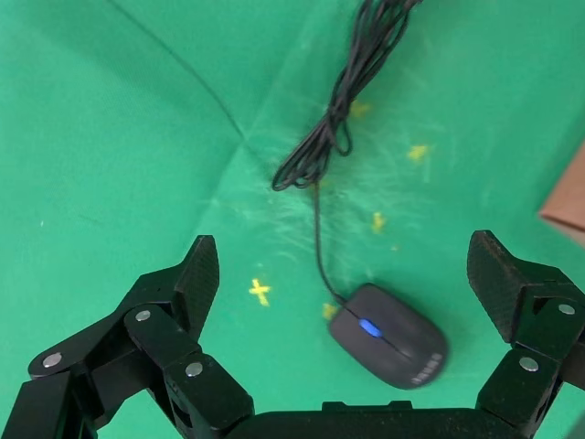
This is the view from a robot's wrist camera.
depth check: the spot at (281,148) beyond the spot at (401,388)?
No.

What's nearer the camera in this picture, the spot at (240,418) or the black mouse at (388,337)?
spot at (240,418)

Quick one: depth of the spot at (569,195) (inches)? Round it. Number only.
12

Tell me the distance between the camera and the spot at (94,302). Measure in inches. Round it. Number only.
11

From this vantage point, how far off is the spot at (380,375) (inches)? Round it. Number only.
13

